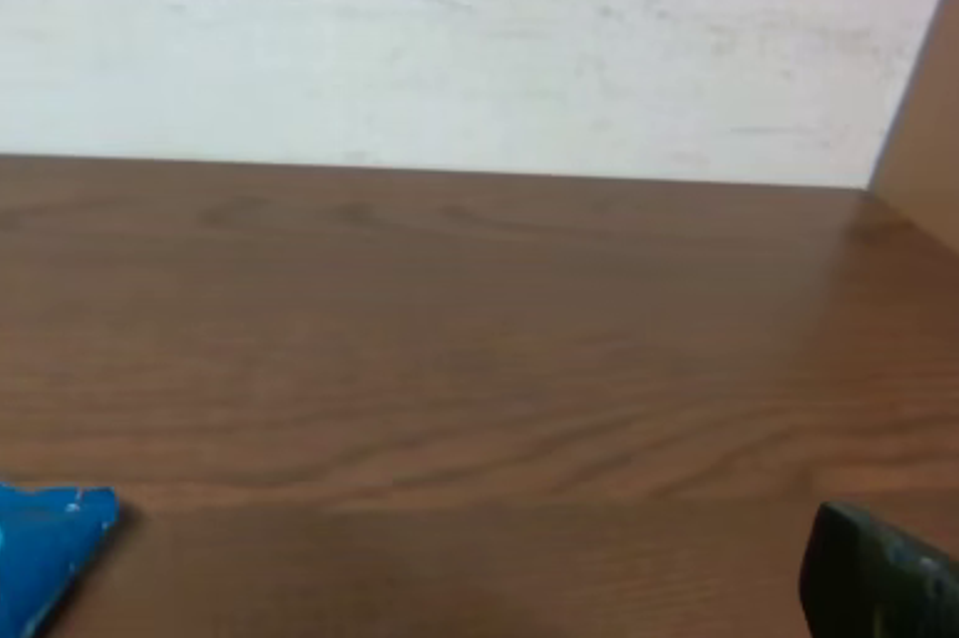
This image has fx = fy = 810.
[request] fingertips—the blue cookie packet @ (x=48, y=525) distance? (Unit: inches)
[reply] 8.1
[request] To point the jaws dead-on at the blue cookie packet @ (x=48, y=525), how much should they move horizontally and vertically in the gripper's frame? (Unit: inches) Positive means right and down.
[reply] [-4.4, 4.3]
